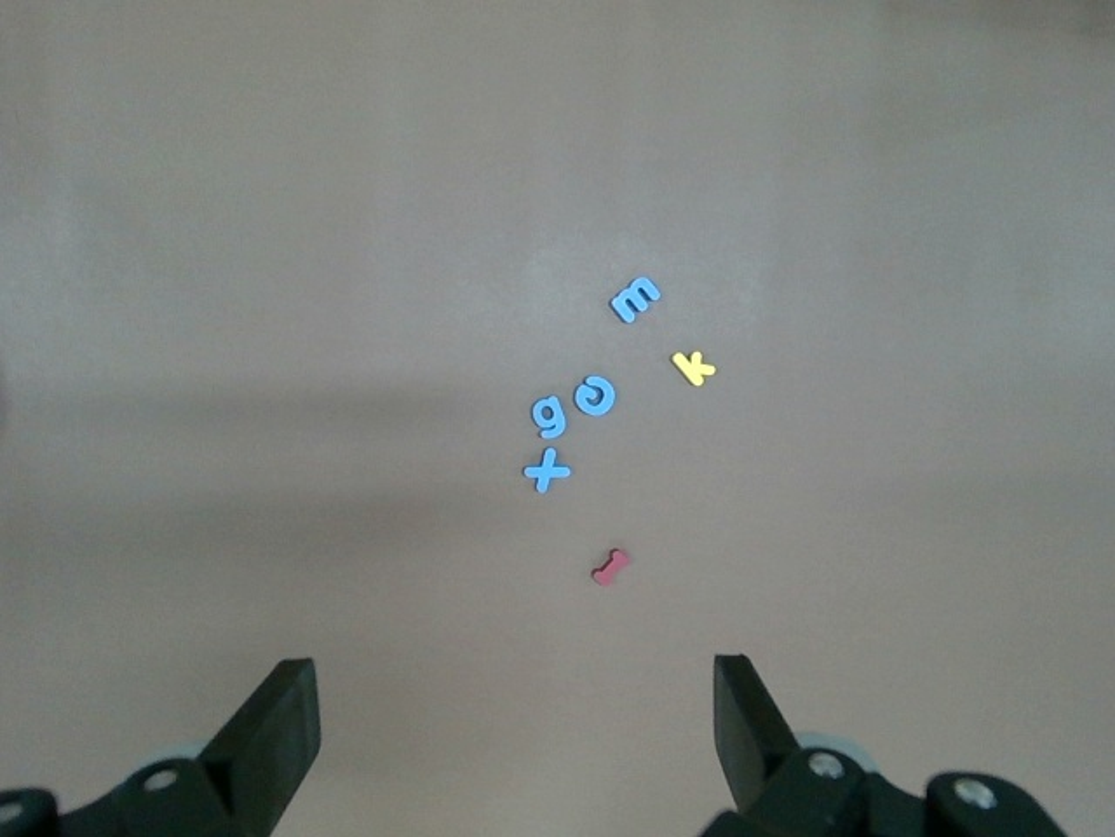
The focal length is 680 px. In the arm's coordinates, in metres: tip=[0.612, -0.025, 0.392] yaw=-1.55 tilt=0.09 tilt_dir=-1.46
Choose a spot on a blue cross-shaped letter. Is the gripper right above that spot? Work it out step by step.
Blue cross-shaped letter: pixel (547, 469)
Going straight down, the gripper lands at: (500, 442)
Gap right in the image ≈ 0.039 m
Gap up in the image ≈ -0.024 m
Image right, in the arm's axes = (cos(yaw), sin(yaw)) = (cos(-1.55), sin(-1.55)) = (0.021, -1.000)
Image up, in the arm's axes = (-sin(yaw), cos(yaw)) = (1.000, 0.021)
Move = gap right * image right + gap up * image up = 0.039 * (0.021, -1.000) + (-0.024) * (1.000, 0.021) = (-0.023, -0.040) m
Goal = tip + move = (0.612, -0.025) + (-0.023, -0.040) = (0.589, -0.065) m
Distance to move = sqrt((-0.023)^2 + (-0.040)^2) = 0.046 m
Lined up (within 0.02 m)? 0.046 >= 0.02, so no
